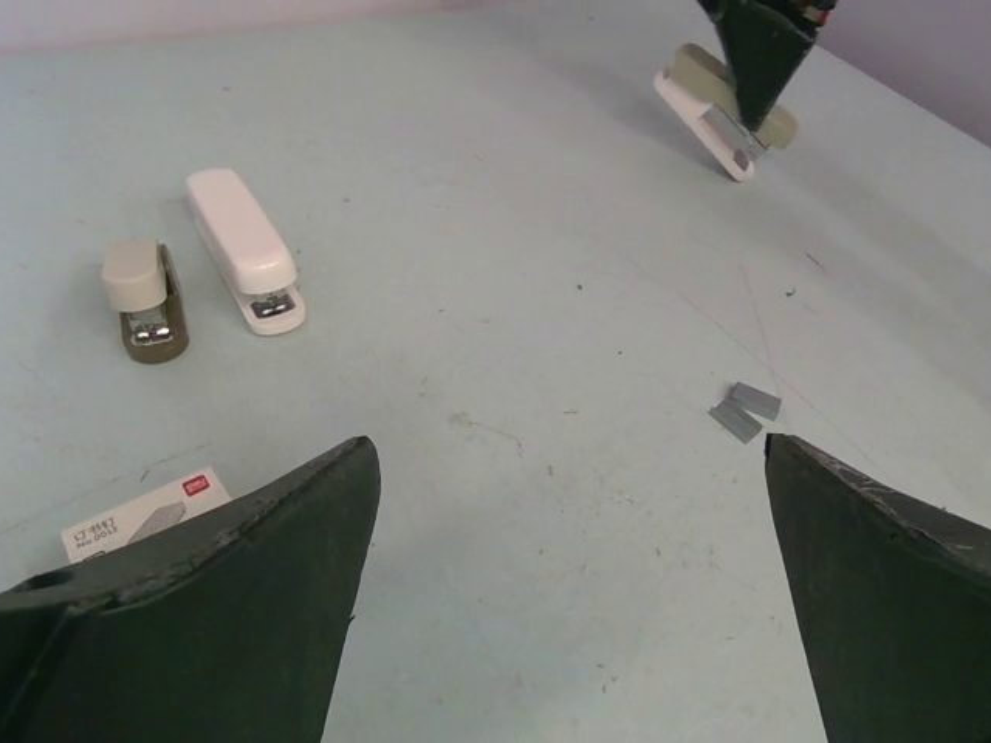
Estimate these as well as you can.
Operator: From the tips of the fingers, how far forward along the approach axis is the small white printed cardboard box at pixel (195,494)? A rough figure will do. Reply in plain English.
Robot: 48 mm ahead.
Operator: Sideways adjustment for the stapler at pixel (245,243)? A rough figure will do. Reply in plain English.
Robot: Approximately 160 mm left.
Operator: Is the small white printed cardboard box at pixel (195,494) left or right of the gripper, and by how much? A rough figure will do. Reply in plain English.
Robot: 149 mm left, roughly.
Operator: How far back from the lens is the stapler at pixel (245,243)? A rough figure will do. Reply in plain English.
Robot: I'd estimate 322 mm.
